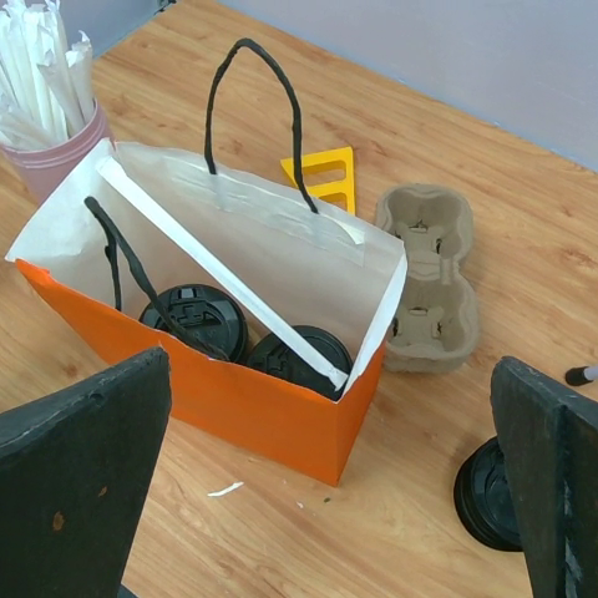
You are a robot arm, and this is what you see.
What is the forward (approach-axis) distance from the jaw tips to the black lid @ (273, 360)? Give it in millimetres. approximately 152 millimetres
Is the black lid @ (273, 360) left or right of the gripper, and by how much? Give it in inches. 2.2 inches to the left
